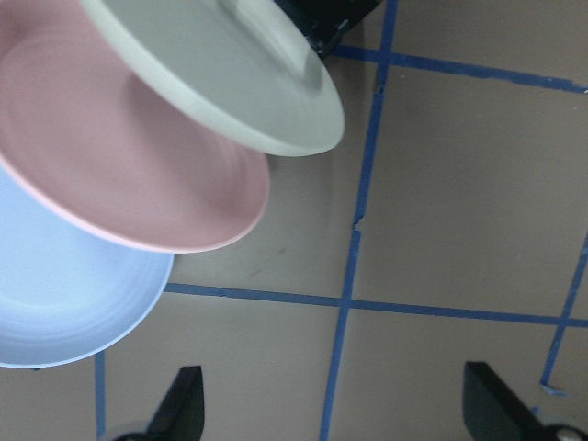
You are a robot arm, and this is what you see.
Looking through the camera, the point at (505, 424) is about 12 cm away.
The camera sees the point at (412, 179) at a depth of 41 cm.
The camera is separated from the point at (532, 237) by 43 cm.
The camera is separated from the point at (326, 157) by 39 cm.
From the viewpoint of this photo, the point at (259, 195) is 31 cm away.
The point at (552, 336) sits 47 cm from the camera.
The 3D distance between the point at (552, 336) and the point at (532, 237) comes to 12 cm.
